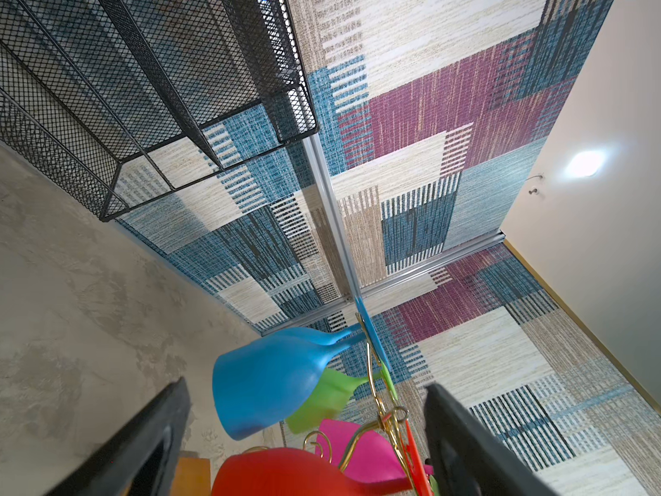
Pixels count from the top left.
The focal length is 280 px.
Q1. If I drew a straight line from the spot at (264, 284) to the spot at (121, 172), how long would it be?
(A) 220.1 cm
(B) 79.9 cm
(C) 48.1 cm
(D) 132.6 cm
A1. (C)

Q2. In this picture, how far from the camera is the spot at (583, 479)?
(A) 17.3 cm
(B) 73.8 cm
(C) 35.8 cm
A2. (B)

Q3. Depth ordering question: the spot at (121, 172) in front of the spot at (578, 41) relative to the camera?
(A) No
(B) Yes
A3. (B)

